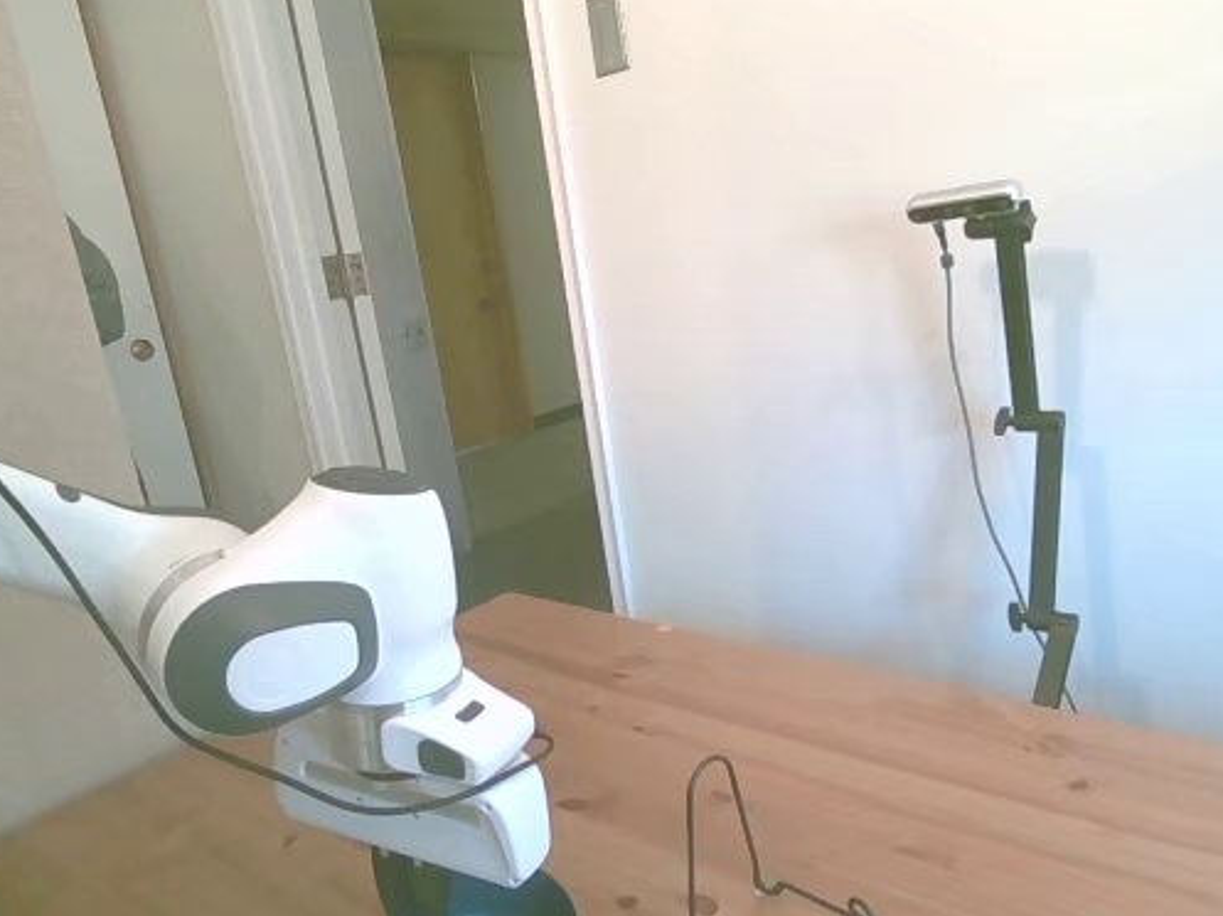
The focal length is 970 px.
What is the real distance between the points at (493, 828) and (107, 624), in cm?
25.5
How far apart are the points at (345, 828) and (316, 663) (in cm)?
18.6
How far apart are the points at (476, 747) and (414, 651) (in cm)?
6.7
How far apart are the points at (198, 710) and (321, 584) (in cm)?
8.6
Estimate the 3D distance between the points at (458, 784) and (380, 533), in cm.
16.0
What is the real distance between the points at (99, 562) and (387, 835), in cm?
24.4
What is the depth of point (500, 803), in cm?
57.6
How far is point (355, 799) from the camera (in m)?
0.633
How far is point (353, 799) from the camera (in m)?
0.634
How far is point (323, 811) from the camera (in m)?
0.649
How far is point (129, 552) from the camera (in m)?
0.563
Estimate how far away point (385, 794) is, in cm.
62.4
